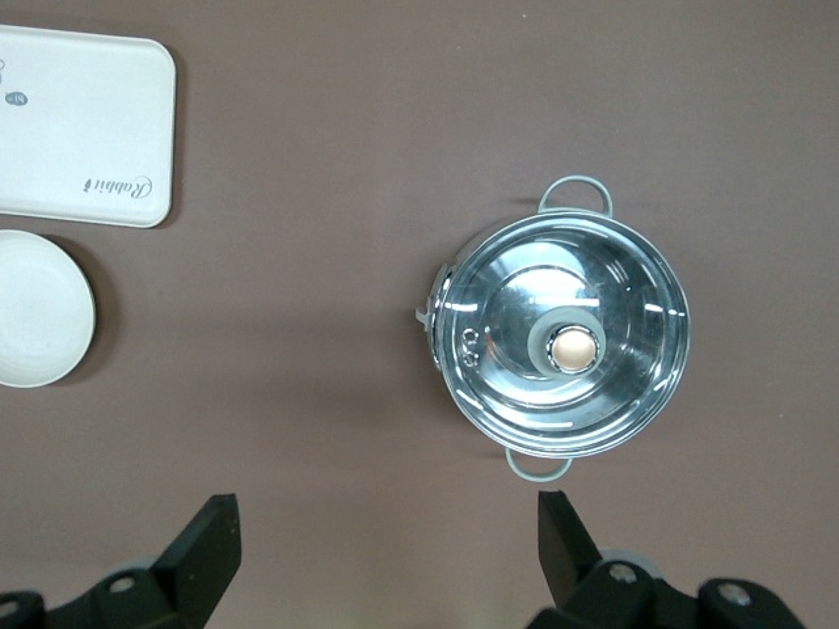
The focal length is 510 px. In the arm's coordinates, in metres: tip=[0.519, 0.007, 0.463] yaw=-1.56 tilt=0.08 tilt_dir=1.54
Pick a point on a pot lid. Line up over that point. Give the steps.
Pot lid: pixel (564, 321)
Spot straight below the gripper: (436, 336)
Error right in the image ~ 0.115 m
Error up in the image ~ 0.022 m
Image right, in the arm's axes = (cos(yaw), sin(yaw)) = (cos(-1.56), sin(-1.56)) = (0.011, -1.000)
Image up, in the arm's axes = (-sin(yaw), cos(yaw)) = (1.000, 0.011)
Move = error right * image right + error up * image up = 0.115 * (0.011, -1.000) + 0.022 * (1.000, 0.011) = (0.023, -0.115) m
New position = tip + move = (0.519, 0.007) + (0.023, -0.115) = (0.542, -0.108) m
Distance to move = sqrt(0.023**2 + (-0.115)**2) = 0.117 m
Lined up before moving (within 0.02 m)? 0.117 >= 0.02, so no
